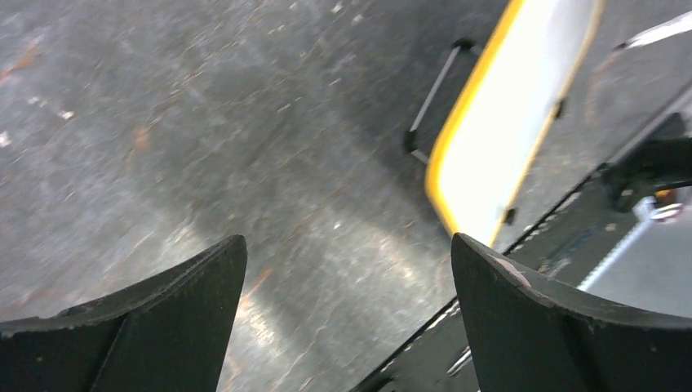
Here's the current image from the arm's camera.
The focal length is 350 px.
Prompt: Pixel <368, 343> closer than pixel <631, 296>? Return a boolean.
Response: True

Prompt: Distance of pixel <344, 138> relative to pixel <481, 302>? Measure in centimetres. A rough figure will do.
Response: Approximately 28 cm.

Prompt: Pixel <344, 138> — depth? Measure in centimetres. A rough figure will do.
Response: Approximately 37 cm.

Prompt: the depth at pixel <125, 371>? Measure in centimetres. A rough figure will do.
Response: Approximately 7 cm.

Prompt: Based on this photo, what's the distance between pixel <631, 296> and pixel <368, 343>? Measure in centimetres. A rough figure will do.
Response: Approximately 44 cm.

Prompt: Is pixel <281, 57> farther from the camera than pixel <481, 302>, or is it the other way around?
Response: Pixel <281, 57>.

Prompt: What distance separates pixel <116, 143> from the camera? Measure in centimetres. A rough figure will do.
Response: Approximately 30 cm.

